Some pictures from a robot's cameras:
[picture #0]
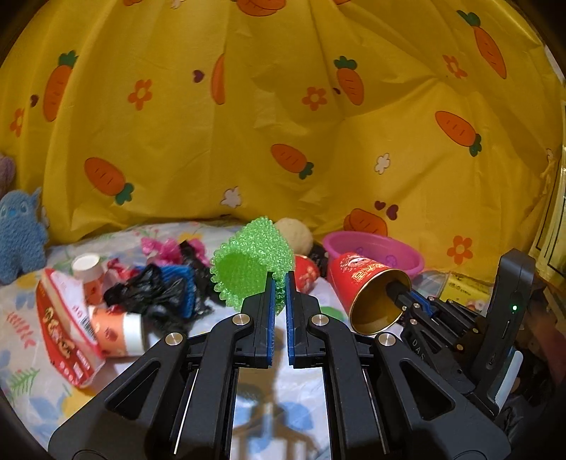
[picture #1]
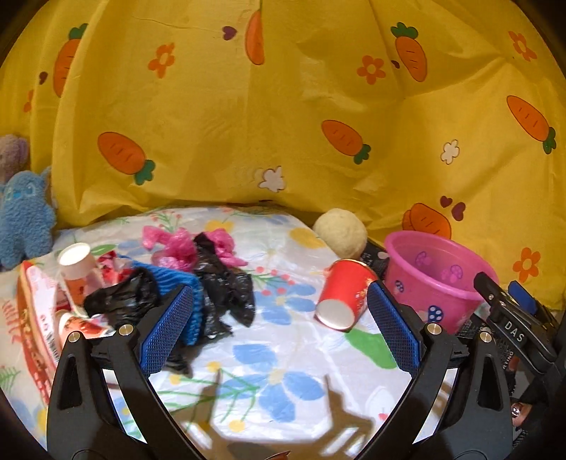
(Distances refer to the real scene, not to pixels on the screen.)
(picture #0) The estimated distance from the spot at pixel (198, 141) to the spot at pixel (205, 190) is 12.5cm.
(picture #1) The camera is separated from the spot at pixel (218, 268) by 24.4cm.
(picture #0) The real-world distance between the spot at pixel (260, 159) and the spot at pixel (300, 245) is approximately 28.5cm.
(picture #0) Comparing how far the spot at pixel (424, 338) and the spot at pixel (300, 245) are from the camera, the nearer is the spot at pixel (424, 338).
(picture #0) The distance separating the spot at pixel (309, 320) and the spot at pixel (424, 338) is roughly 12.3cm.
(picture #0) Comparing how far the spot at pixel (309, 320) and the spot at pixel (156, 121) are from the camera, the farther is the spot at pixel (156, 121).
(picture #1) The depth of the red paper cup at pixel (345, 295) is 23.5cm.
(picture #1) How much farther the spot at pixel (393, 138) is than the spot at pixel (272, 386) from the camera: 37.6cm.
